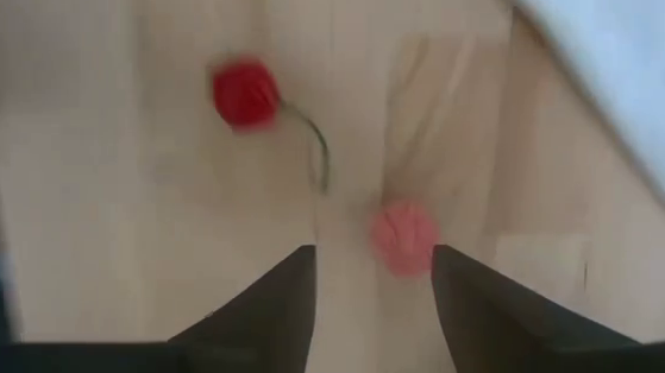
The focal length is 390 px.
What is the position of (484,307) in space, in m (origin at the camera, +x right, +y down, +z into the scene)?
(0.030, 0.024, 0.075)

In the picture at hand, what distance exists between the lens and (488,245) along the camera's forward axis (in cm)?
16.6

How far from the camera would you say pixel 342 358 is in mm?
178

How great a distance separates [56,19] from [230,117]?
0.066 m

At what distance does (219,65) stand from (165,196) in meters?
0.054

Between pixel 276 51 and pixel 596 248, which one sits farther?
pixel 596 248

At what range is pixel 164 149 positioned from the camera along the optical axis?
146mm

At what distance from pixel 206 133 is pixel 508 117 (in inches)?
4.64

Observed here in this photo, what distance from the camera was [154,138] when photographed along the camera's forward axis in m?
0.145

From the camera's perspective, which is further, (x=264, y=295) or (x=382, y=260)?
(x=382, y=260)

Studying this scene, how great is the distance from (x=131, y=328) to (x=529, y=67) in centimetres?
19.4

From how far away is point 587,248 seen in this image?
6.70 inches

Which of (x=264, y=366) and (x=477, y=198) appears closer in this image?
(x=264, y=366)

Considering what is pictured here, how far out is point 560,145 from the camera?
157 mm

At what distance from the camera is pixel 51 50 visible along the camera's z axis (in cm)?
13.6

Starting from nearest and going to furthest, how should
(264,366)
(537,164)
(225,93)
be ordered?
(264,366)
(225,93)
(537,164)

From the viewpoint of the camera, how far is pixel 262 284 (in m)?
0.079

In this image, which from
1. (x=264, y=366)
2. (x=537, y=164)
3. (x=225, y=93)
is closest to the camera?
(x=264, y=366)

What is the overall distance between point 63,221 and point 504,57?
0.181 m

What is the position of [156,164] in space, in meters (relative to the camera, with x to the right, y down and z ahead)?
(-0.066, -0.008, 0.148)

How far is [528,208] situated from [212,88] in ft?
0.450

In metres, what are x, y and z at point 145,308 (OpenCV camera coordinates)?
(-0.077, 0.051, 0.162)

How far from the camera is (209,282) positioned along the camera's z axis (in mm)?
161
